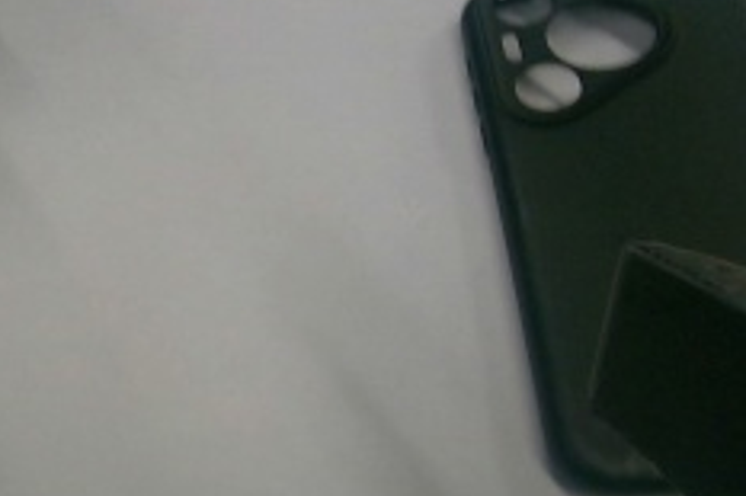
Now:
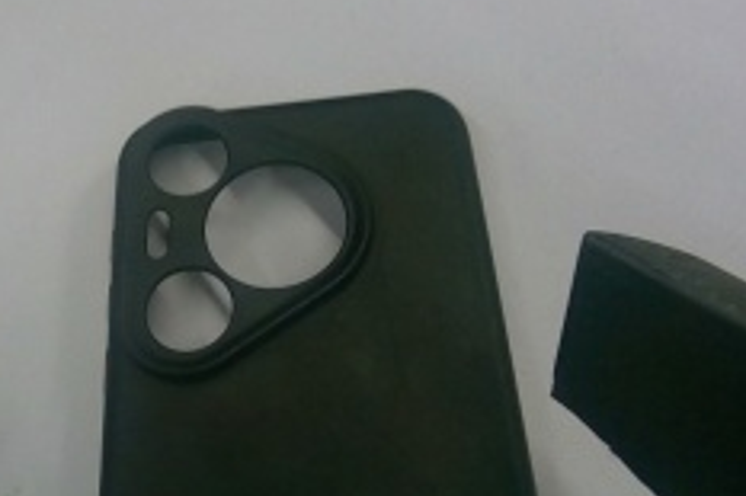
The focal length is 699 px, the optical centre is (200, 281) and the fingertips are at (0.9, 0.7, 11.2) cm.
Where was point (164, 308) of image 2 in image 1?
[526, 88]
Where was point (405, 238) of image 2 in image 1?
[702, 34]
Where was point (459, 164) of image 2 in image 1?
out of view
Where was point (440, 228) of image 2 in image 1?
[730, 26]
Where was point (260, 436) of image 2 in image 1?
[617, 152]
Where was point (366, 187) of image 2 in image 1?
[664, 8]
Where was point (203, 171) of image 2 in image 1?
[538, 8]
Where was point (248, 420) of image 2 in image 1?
[605, 144]
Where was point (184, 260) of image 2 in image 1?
[535, 60]
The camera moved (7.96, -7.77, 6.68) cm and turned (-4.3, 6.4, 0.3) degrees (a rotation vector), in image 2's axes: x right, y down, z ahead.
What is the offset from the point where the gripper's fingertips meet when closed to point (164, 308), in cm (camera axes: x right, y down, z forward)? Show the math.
Same point in image 1: (526, 88)
Lens distortion: small
Without the rotation = (526, 88) rotated by (4.3, -6.4, -0.3) degrees = (440, 39)
Shift in x = 440 - 164 = 276 px
Pixels from centre = 440 - 200 = 240 px
Depth = (focal length × move right - pixels from centre × move ahead) / shift = (699 × 7.96 - 240 × 6.68) / 276 = (5564.04 - 1603.2) / 276 = 3960.84 / 276 = 14.4 cm
Right of the camera = (x - centre x) × depth / focal length = (164 - 200) × 14.4 / 699 = -0.7 cm
Down from the camera = (y - centre y) × depth / focal length = (308 - 281) × 14.4 / 699 = 0.6 cm
From the fingertips = (right, down, depth) - fingertips = (-0.7, 0.6, 14.4) - (0.9, 0.7, 11.2) = (-1.6, -0.1, 3.2) cm
Would closing now pinch that exact spot? no
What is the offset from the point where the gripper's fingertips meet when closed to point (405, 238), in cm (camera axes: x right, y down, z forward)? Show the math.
Same point in image 1: (702, 34)
Lens distortion: small
Without the rotation = (702, 34) rotated by (4.3, -6.4, -0.3) degrees = (603, -9)
Shift in y = -9 - 238 = -247 px
Pixels from centre = -9 - 281 = -290 px
Depth = (focal length × move down - pixels from centre × move ahead) / shift = (699 × (-7.77) - (-290) × 6.68) / (-247) = (-5431.23 - (-1937.2)) / (-247) = -3494.03 / (-247) = 14.1 cm
Right of the camera = (x - centre x) × depth / focal length = (405 - 200) × 14.1 / 699 = 4.1 cm
Down from the camera = (y - centre y) × depth / focal length = (238 - 281) × 14.1 / 699 = -0.9 cm
From the fingertips = (right, down, depth) - fingertips = (4.1, -0.9, 14.1) - (0.9, 0.7, 11.2) = (3.2, -1.6, 2.9) cm
Would closing now pinch that exact spot? no
